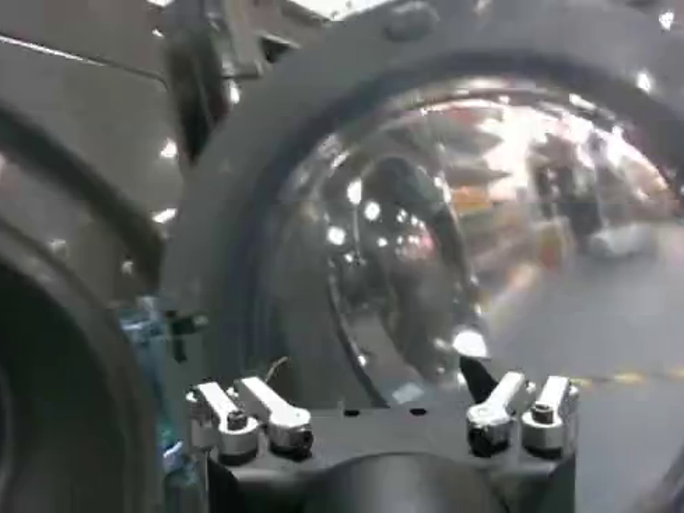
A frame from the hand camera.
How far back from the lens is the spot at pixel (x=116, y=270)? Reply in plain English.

Its depth is about 394 millimetres.

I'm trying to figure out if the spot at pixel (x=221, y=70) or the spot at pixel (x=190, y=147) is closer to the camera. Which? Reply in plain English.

The spot at pixel (x=190, y=147) is nearer the lens.

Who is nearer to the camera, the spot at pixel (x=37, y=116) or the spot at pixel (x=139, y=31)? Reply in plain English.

The spot at pixel (x=37, y=116) is closer to the camera.

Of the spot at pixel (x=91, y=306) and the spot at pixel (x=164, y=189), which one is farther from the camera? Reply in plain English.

Probably the spot at pixel (x=164, y=189).

